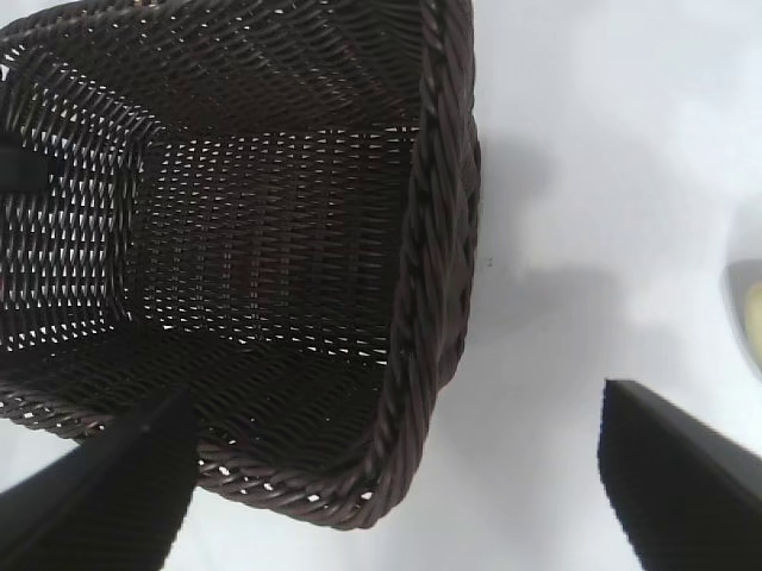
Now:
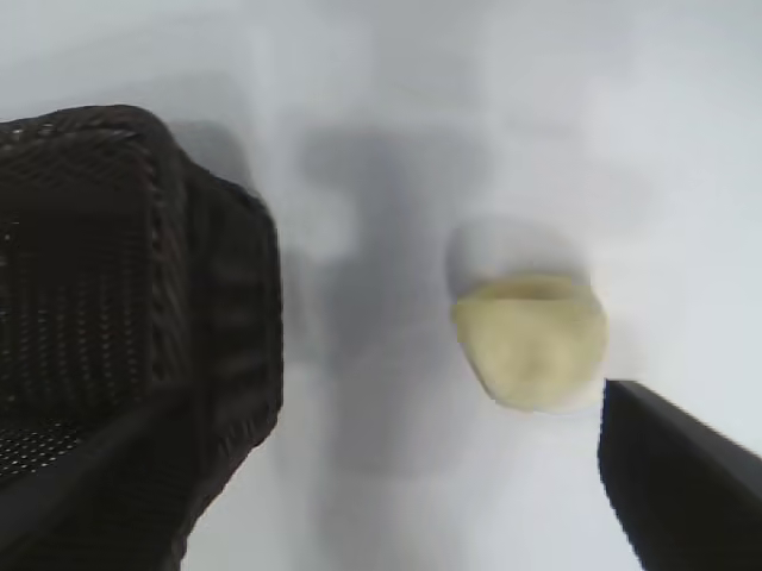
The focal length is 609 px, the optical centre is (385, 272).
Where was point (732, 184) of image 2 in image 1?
out of view
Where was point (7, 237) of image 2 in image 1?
[185, 143]
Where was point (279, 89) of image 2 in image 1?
[526, 16]
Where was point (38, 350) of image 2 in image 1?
[199, 263]
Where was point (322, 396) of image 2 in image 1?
[522, 366]
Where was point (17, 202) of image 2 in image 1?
[216, 102]
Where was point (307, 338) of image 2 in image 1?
[514, 298]
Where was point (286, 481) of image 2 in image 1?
[462, 451]
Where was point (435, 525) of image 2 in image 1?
hidden
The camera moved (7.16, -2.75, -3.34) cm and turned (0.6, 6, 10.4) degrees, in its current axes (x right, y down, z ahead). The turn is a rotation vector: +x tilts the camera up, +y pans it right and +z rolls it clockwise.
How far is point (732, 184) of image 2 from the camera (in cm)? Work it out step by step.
Same point in image 1: out of view, so can't triangulate
Depth ≈ 23.6 cm
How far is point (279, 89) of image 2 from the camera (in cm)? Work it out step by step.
Same point in image 1: (526, 16)
Lens distortion: small
Corrected for the turn = (526, 16) rotated by (-0.6, -6, -10.4) degrees = (413, 12)
Disparity in x = 413 - 279 = 134 px
Pixels from centre = 413 - 385 = 28 px
Depth = (focal length * move right - pixels from centre * move ahead) / disparity = (609 * 7.16 - 28 * (-3.34)) / 134 = (4360.44 - (-93.52)) / 134 = 4453.96 / 134 = 33.2 cm
